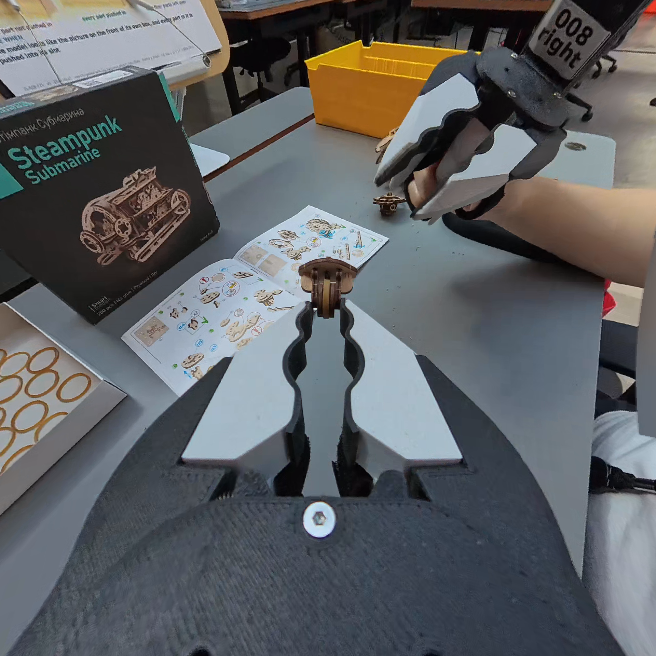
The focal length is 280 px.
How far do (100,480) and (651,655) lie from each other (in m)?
0.41

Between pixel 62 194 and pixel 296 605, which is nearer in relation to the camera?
pixel 296 605

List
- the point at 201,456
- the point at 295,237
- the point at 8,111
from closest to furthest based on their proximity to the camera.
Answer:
the point at 201,456 → the point at 8,111 → the point at 295,237

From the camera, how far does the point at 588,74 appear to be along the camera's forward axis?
3075 mm

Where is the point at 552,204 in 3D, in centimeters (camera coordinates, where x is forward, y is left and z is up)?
(27.3, -22.3, 12.2)

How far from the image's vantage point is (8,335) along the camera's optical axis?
0.941 ft

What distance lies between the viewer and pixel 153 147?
0.27 meters

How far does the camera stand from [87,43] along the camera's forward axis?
309 millimetres

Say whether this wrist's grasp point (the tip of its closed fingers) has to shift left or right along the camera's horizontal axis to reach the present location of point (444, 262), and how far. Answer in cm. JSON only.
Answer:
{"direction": "right", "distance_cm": 14.5}

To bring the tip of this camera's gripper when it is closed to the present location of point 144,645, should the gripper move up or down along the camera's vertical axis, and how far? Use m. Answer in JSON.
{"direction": "down", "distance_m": 0.058}

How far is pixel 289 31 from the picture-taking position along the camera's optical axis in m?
2.02

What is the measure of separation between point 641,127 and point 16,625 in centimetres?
396.8

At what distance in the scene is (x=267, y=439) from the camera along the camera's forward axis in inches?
2.69

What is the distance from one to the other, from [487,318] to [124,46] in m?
0.53

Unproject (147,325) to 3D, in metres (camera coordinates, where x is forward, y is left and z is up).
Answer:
(0.289, 0.189, 0.003)

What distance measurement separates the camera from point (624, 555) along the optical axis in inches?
8.49

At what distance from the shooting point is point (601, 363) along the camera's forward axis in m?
0.39

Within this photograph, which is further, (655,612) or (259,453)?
(655,612)

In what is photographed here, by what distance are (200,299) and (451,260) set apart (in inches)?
11.78

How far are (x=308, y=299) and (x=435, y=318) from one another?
0.14 m

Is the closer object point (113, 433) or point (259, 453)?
point (259, 453)

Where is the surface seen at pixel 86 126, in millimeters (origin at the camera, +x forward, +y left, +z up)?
(223, 196, 164)

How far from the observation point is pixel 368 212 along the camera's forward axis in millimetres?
403

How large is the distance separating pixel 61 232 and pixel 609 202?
50.6 centimetres

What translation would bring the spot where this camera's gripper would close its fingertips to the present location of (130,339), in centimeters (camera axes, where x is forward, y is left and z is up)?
(12.9, 20.2, -2.6)

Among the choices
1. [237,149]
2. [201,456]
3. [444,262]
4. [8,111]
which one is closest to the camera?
[201,456]

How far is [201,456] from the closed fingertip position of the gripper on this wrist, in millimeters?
103
